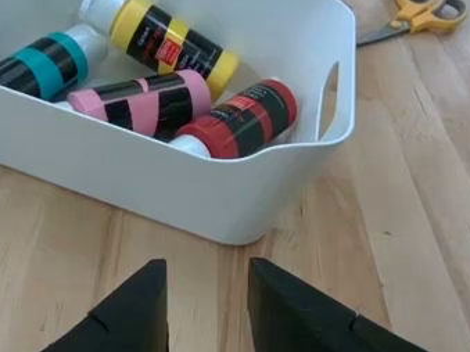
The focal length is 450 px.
**Question:** Which side of the pink-purple bottle @ <149, 104> do I nudge, right or left, so it ends up farther from the middle of the image?
a) left
b) right
**Answer:** b)

**Question:** Sweeping sideways from the photo's centre, which direction gets you to the pink-purple bottle @ <149, 104> before you hit the edge, right or left?
a) right
b) left
**Answer:** b)

